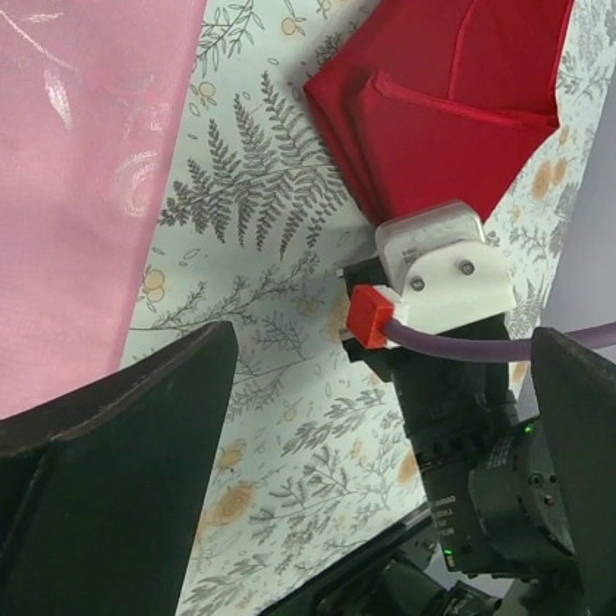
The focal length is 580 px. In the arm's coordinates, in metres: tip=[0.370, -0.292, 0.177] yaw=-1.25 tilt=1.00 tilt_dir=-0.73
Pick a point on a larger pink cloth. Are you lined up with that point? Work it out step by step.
Larger pink cloth: pixel (56, 109)
Where the gripper would land if lowered vertically: (92, 219)
Gap right in the picture ≈ -0.002 m
Gap up in the picture ≈ 0.044 m
Picture right, in the arm's axes = (cos(yaw), sin(yaw)) = (cos(-1.25), sin(-1.25)) = (0.315, -0.949)
Picture up, in the arm's axes = (-sin(yaw), cos(yaw)) = (0.949, 0.315)
Move = gap right * picture right + gap up * picture up = -0.002 * (0.315, -0.949) + 0.044 * (0.949, 0.315) = (0.041, 0.016) m
Goal = tip + move = (0.370, -0.292) + (0.041, 0.016) = (0.411, -0.276) m
Distance to move = sqrt(0.041^2 + 0.016^2) = 0.044 m
Lined up (within 0.02 m)? 0.044 >= 0.02, so no
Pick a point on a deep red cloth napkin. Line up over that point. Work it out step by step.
Deep red cloth napkin: pixel (431, 106)
Where the gripper would land if lowered vertically: (92, 219)
Gap right in the picture ≈ 0.232 m
Gap up in the picture ≈ 0.014 m
Picture right, in the arm's axes = (cos(yaw), sin(yaw)) = (cos(-1.25), sin(-1.25)) = (0.315, -0.949)
Picture up, in the arm's axes = (-sin(yaw), cos(yaw)) = (0.949, 0.315)
Move = gap right * picture right + gap up * picture up = 0.232 * (0.315, -0.949) + 0.014 * (0.949, 0.315) = (0.086, -0.216) m
Goal = tip + move = (0.370, -0.292) + (0.086, -0.216) = (0.456, -0.508) m
Distance to move = sqrt(0.086^2 + (-0.216)^2) = 0.232 m
Lined up before the move (within 0.02 m)? 0.232 >= 0.02, so no
